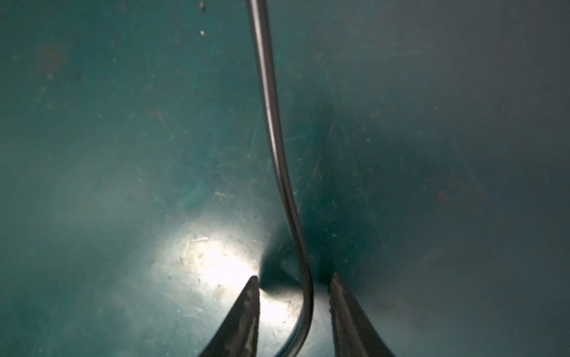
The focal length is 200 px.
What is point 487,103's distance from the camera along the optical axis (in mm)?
85

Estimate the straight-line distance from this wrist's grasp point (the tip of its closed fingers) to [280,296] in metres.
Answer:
0.011

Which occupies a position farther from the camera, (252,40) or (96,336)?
(96,336)

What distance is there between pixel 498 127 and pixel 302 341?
0.129 m

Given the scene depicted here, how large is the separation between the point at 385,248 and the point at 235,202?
0.074 meters

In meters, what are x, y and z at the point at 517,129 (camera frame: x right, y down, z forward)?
(0.096, -0.017, 0.085)

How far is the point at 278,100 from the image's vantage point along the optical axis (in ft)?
0.307

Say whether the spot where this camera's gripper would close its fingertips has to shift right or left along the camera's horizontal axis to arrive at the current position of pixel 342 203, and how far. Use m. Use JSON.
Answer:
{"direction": "right", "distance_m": 0.023}

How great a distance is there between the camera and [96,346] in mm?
116

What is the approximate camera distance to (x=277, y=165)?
92mm

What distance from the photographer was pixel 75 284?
11.4 cm

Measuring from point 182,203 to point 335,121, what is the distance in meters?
0.085

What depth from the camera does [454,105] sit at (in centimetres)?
8.6

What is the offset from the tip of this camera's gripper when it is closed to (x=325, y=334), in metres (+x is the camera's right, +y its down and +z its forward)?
(0.016, 0.024, 0.005)

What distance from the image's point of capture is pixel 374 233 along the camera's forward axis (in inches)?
3.70

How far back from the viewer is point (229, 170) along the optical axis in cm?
9.9

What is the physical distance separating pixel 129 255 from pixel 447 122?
0.169 metres

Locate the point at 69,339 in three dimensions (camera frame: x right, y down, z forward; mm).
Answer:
(-130, 90, 118)

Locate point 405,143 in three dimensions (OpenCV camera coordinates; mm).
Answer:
(51, -13, 90)

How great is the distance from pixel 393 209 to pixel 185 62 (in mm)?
118

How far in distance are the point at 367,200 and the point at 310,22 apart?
79 mm

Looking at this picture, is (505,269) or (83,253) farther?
(83,253)

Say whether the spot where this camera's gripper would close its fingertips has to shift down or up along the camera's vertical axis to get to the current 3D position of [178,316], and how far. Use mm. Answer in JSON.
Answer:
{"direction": "down", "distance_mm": 22}

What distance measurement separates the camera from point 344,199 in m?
0.094
